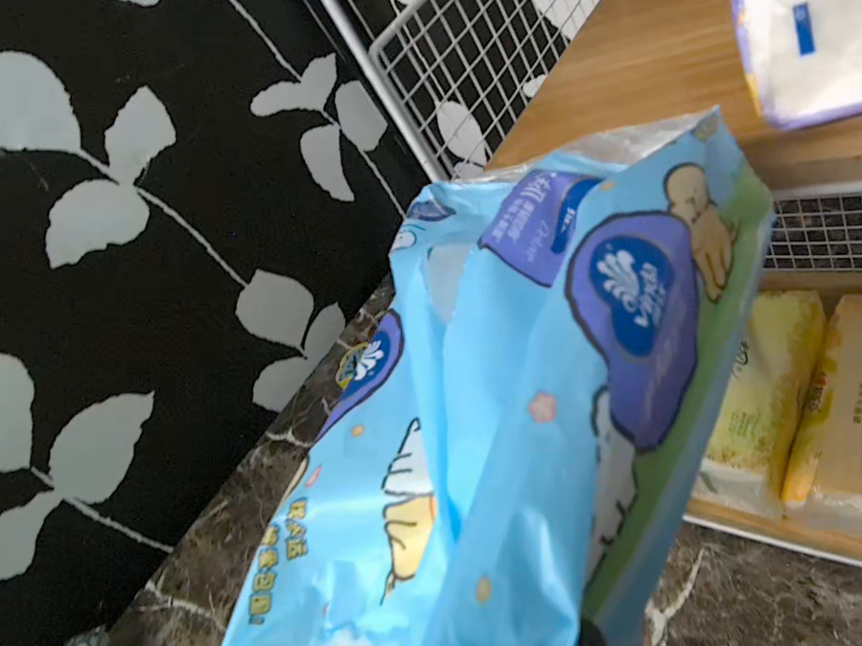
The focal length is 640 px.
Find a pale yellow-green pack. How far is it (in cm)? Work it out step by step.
Pixel: (750, 448)
Edges: (735, 507), (789, 291)
Apparent size = sqrt((789 - 735)^2 + (507 - 291)^2) = 223 px
Real size ≈ 12.4 cm
Depth = focal length * real size / apparent size = 640 * 12.4 / 223 = 35.6 cm
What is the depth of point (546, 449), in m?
0.085
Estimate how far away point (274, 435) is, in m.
0.668
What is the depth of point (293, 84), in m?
0.713
